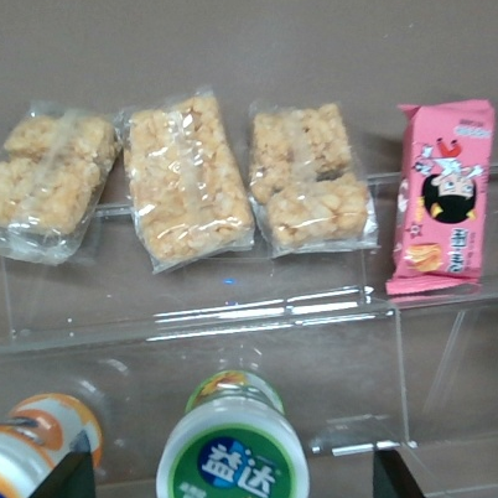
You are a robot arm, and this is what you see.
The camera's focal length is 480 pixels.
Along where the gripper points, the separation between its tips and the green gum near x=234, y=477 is 1.2 cm.
